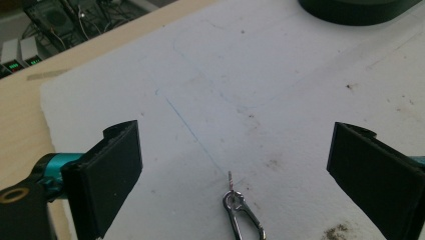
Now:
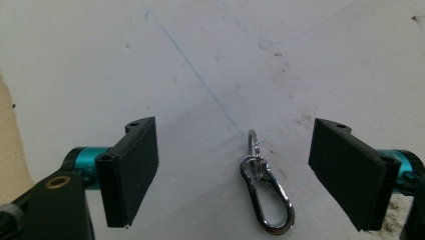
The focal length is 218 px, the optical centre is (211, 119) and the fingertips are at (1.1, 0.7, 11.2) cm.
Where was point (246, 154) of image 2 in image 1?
[228, 191]
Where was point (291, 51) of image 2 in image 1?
[260, 113]
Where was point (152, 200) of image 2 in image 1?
[157, 229]
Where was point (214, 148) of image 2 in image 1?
[204, 187]
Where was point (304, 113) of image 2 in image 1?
[271, 158]
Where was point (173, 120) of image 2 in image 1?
[174, 167]
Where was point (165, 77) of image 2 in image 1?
[169, 136]
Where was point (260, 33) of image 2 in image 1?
[238, 101]
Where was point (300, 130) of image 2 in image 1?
[269, 171]
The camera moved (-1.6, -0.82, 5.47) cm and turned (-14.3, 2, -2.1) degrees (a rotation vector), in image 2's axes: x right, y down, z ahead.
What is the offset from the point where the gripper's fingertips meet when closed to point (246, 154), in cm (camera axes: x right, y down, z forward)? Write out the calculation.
Same point in image 1: (228, 191)
Lens distortion: small
With the camera's turn undone = (228, 191) rotated by (14.3, -2, 2.1) degrees = (218, 134)
Disparity in x = 218 - 246 = -28 px
Pixels from centre = 218 - 211 = 7 px
Depth = (focal length * move right - pixels from centre * move ahead) / disparity = (218 * (-1.6) - 7 * 5.47) / (-28) = (-348.8 - 38.29) / (-28) = -387.09 / (-28) = 13.8 cm
Right of the camera = (x - centre x) * depth / focal length = (246 - 211) * 13.8 / 218 = 2.2 cm
Down from the camera = (y - centre y) * depth / focal length = (154 - 119) * 13.8 / 218 = 2.2 cm
Offset = (right, down, depth) - fingertips = (2.2, 2.2, 13.8) - (1.1, 0.7, 11.2) = (1.1, 1.5, 2.6) cm
Between the fingers? no
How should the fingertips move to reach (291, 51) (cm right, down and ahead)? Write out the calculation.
Same point in image 1: (260, 113)
Lens distortion: small
With the camera's turn undone = (260, 113) rotated by (14.3, -2, 2.1) degrees = (255, 59)
Disparity in x = 255 - 291 = -36 px
Pixels from centre = 255 - 211 = 44 px
Depth = (focal length * move right - pixels from centre * move ahead) / disparity = (218 * (-1.6) - 44 * 5.47) / (-36) = (-348.8 - 240.68) / (-36) = -589.48 / (-36) = 16.4 cm
Right of the camera = (x - centre x) * depth / focal length = (291 - 211) * 16.4 / 218 = 6.0 cm
Down from the camera = (y - centre y) * depth / focal length = (51 - 119) * 16.4 / 218 = -5.1 cm
Offset = (right, down, depth) - fingertips = (6.0, -5.1, 16.4) - (1.1, 0.7, 11.2) = (4.9, -5.8, 5.2) cm
Between the fingers? no
